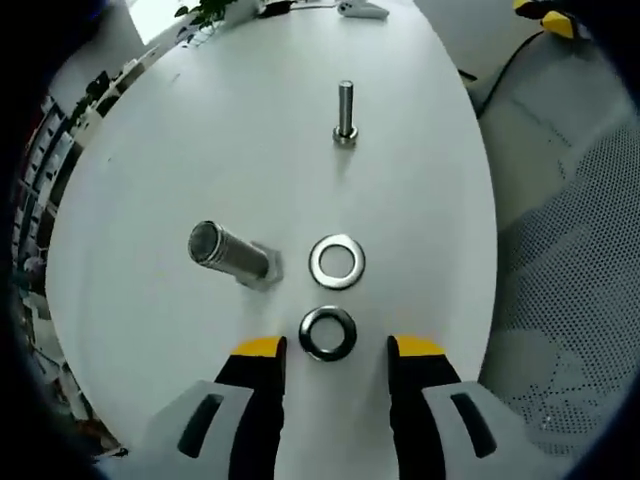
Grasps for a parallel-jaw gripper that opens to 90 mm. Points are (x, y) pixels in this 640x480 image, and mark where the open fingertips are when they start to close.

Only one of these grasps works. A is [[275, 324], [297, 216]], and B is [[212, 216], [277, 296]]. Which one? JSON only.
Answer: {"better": "B", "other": "misses"}

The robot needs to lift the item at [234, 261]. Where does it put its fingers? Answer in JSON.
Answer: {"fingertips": [[227, 228], [248, 287]]}

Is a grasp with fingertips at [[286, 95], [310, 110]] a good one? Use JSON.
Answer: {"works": false, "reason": "misses"}

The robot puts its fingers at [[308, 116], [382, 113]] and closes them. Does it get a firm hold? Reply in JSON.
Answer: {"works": true}

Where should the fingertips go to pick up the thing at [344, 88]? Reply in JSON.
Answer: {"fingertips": [[328, 123], [361, 108]]}

